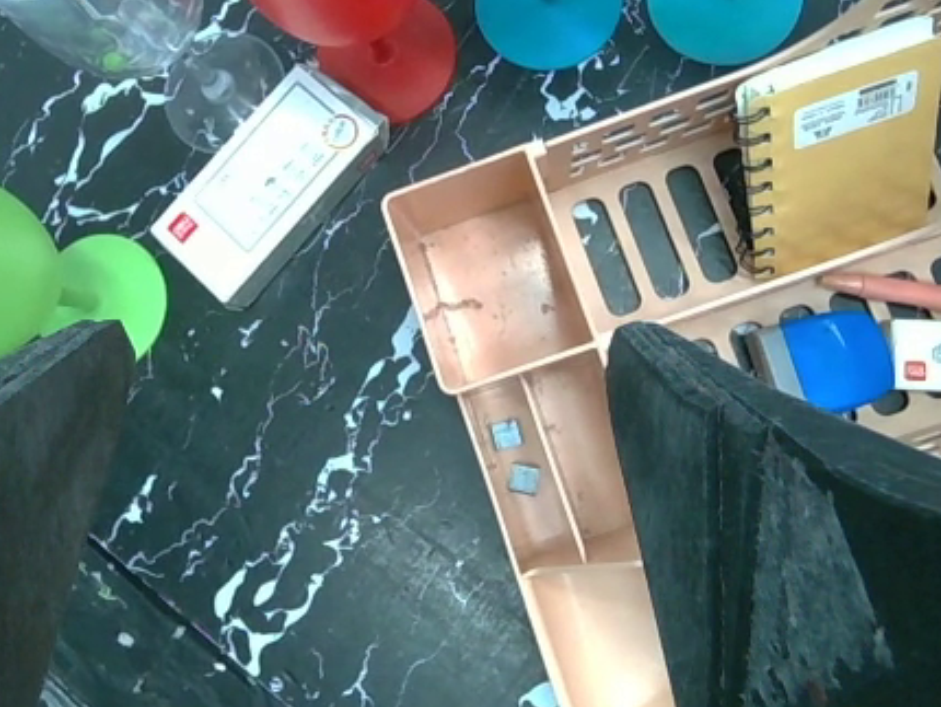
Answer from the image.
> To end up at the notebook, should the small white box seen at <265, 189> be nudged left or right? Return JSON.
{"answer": "right"}
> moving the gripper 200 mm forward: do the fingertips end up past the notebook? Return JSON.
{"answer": true}
